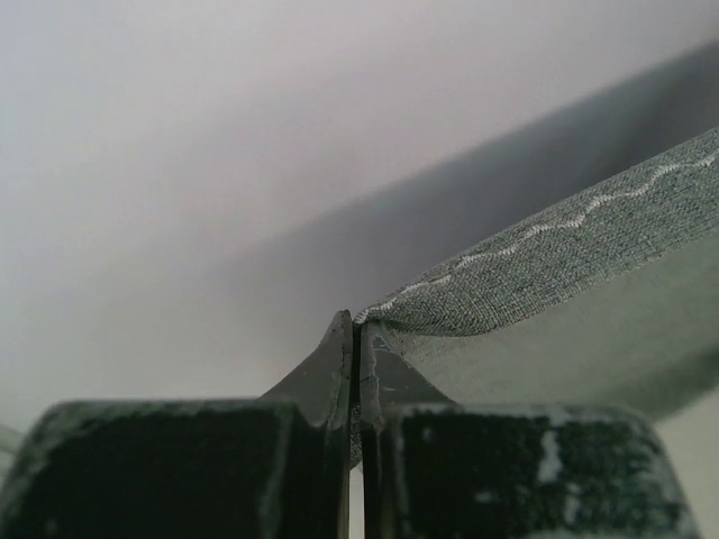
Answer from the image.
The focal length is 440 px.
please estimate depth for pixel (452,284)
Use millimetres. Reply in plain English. Relative to the camera, pixel (452,284) sits at a depth of 138 mm.
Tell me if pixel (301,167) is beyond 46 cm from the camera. No
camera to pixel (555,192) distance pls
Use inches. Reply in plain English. Seen from the camera, pixel (555,192) lies at a depth of 15.3 in.
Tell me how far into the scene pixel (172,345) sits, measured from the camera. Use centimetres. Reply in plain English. The z-distance from the camera to pixel (172,345) is 38.8 cm.
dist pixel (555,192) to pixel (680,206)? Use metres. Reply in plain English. Taking depth into account, pixel (555,192) and pixel (680,206) are 0.256 m apart.
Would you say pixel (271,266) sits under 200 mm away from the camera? No
